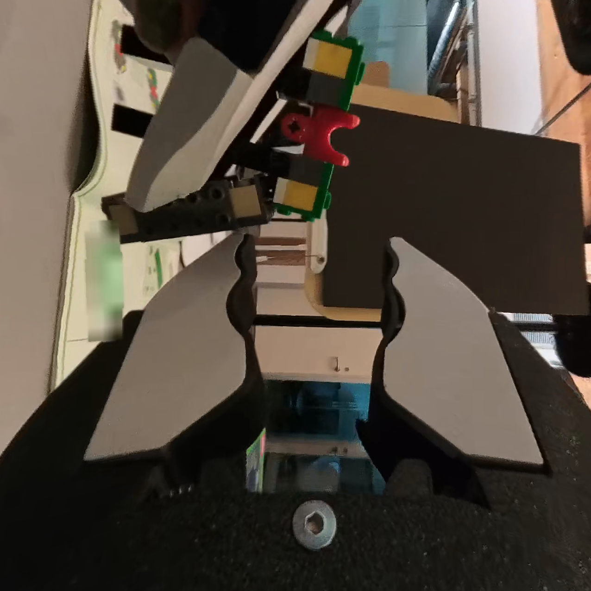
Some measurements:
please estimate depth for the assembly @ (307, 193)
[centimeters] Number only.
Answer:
11.4
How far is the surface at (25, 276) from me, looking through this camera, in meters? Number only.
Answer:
0.234
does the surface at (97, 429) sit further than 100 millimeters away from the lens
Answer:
No.
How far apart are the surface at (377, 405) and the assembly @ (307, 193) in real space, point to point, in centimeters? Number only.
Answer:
6.8
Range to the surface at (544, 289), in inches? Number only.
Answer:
21.8
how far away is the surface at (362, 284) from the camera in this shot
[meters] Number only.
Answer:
0.496
